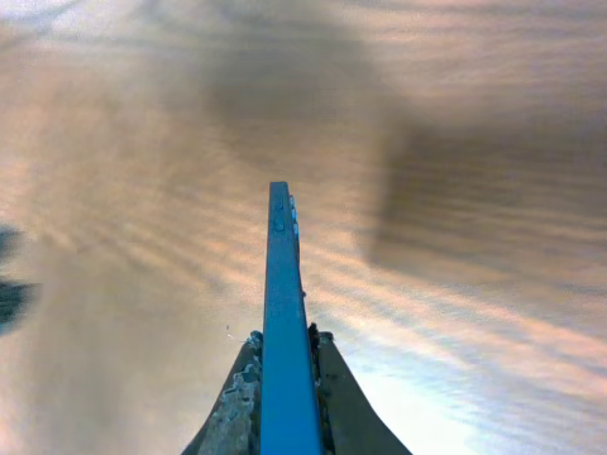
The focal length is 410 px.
the spot at pixel (152, 75) camera range:
370 millimeters
dist the spot at pixel (281, 62) to the spot at pixel (345, 156):
97 millimeters
the spot at pixel (345, 156) depth from viewpoint:
273 millimeters
distance from camera to the spot at pixel (419, 348):
232 millimeters
distance between the spot at pixel (419, 348) and the spot at pixel (266, 125):
185 millimeters
front-most of the spot at pixel (281, 62), the spot at pixel (43, 77):
the spot at pixel (281, 62)
